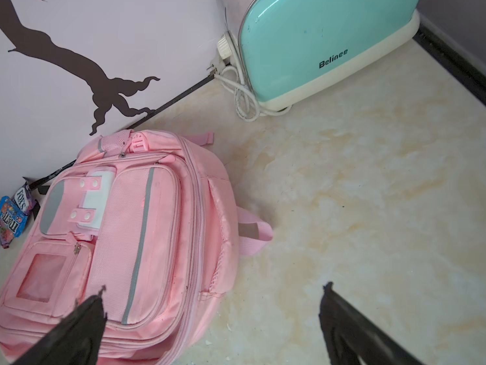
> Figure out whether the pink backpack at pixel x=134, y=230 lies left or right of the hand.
It's left for the pink backpack at pixel x=134, y=230.
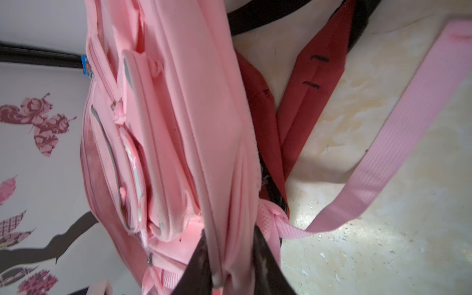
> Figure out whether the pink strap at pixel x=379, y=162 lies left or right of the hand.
It's right for the pink strap at pixel x=379, y=162.
